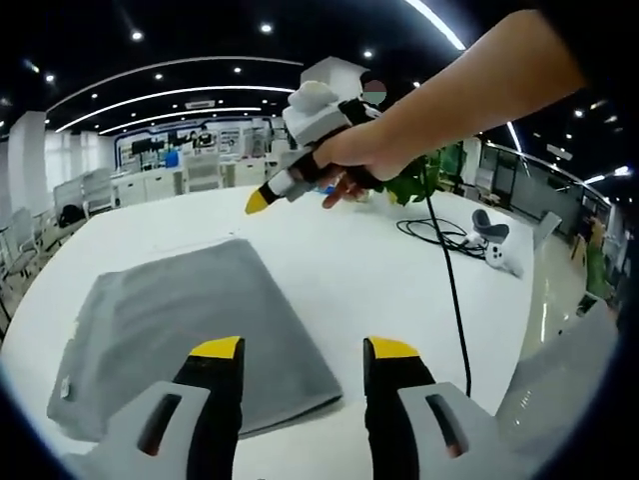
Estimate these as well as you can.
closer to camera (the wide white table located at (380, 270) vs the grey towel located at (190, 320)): grey towel
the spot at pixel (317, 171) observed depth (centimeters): 24.6
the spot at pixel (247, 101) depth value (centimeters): 498.0
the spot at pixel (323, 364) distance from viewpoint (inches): 8.2
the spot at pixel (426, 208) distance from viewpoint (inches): 34.1
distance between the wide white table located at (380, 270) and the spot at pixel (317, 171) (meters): 0.234
